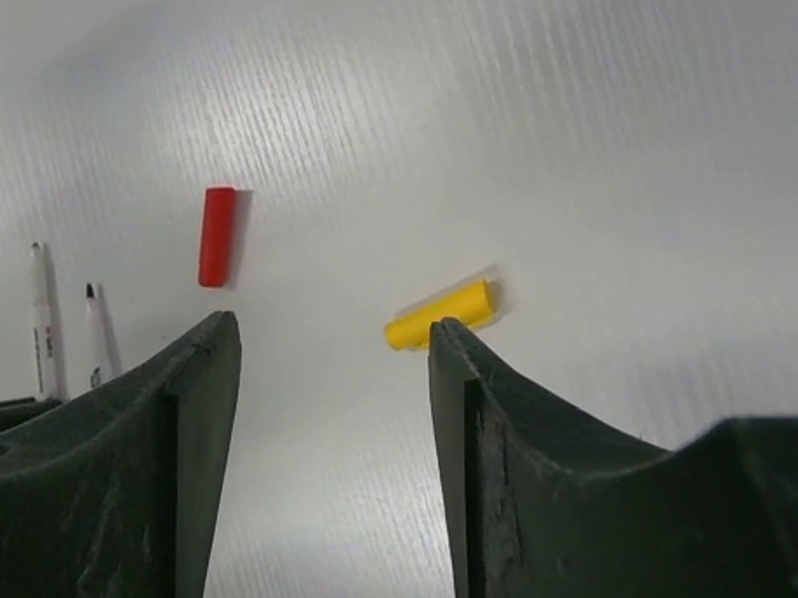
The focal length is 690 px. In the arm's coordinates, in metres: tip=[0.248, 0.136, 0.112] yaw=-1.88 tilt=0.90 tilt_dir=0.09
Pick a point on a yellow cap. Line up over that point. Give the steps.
Yellow cap: at (470, 305)
Going straight down, the gripper lands at: (479, 276)
Error right in the image ≈ -0.001 m
Error up in the image ≈ -0.009 m
Image right, in the arm's axes = (cos(yaw), sin(yaw)) = (cos(-1.88), sin(-1.88)) = (-0.304, -0.953)
Image up, in the arm's axes = (-sin(yaw), cos(yaw)) = (0.953, -0.304)
Move = error right × image right + error up × image up = -0.001 × (-0.304, -0.953) + (-0.009) × (0.953, -0.304) = (-0.008, 0.004) m
Goal = tip + move = (0.248, 0.136) + (-0.008, 0.004) = (0.240, 0.140) m
Distance to move = √((-0.008)² + 0.004²) = 0.009 m
Lined up already (within 0.02 m)? 0.009 < 0.02, so yes
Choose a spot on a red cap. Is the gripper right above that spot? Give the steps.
Red cap: at (218, 221)
Going straight down, the gripper lands at: (479, 276)
Error right in the image ≈ -0.106 m
Error up in the image ≈ 0.017 m
Image right, in the arm's axes = (cos(yaw), sin(yaw)) = (cos(-1.88), sin(-1.88)) = (-0.304, -0.953)
Image up, in the arm's axes = (-sin(yaw), cos(yaw)) = (0.953, -0.304)
Move = error right × image right + error up × image up = -0.106 × (-0.304, -0.953) + 0.017 × (0.953, -0.304) = (0.048, 0.096) m
Goal = tip + move = (0.248, 0.136) + (0.048, 0.096) = (0.296, 0.232) m
Distance to move = √(0.048² + 0.096²) = 0.107 m
Lined up (within 0.02 m)? 0.107 ≥ 0.02, so no
